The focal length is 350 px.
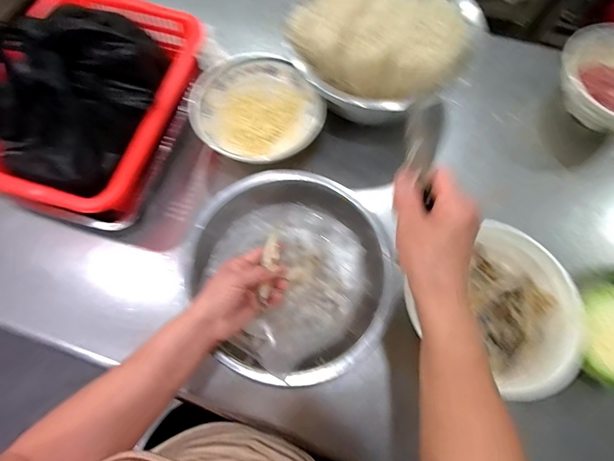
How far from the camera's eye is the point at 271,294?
17.53 inches

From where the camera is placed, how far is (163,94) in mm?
523

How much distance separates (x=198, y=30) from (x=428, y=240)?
52.8 cm

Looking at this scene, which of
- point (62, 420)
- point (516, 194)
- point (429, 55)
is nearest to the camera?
point (62, 420)

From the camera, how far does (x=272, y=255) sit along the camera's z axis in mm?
446

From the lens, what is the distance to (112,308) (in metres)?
0.721

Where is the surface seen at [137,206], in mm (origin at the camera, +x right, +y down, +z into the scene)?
(-285, -41, 573)

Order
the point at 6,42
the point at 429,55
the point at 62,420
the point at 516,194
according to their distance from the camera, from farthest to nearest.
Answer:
1. the point at 516,194
2. the point at 429,55
3. the point at 6,42
4. the point at 62,420

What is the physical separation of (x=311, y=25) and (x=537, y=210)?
0.502 metres

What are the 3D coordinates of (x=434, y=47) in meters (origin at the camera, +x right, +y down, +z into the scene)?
(0.199, -0.288, 0.547)

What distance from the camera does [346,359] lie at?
1.503 feet

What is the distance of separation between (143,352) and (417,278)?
0.968 feet

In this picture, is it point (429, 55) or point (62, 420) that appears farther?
point (429, 55)

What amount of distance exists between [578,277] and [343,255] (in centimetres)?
38.4

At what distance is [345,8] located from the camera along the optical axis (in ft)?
1.872

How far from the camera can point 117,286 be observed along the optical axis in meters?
0.727

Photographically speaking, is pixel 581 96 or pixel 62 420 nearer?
pixel 62 420

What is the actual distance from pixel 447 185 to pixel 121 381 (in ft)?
1.204

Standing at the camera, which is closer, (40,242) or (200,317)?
(200,317)

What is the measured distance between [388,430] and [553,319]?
0.883ft

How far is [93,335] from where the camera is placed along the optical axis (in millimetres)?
701

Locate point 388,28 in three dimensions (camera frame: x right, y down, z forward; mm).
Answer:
(129, -323, 551)

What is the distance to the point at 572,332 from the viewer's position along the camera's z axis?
1.553ft
